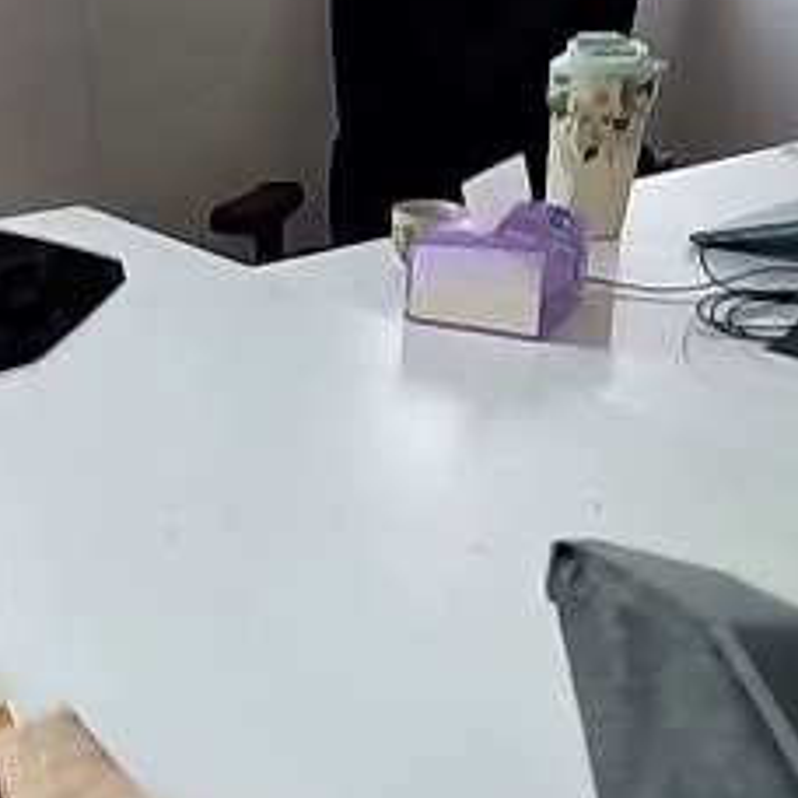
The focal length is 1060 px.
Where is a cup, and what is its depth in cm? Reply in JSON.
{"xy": [610, 71], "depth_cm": 83.3}
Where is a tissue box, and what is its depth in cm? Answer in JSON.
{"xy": [509, 274], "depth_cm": 69.1}
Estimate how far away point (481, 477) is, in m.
0.532
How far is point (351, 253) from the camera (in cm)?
87.6
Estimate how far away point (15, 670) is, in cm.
39.6
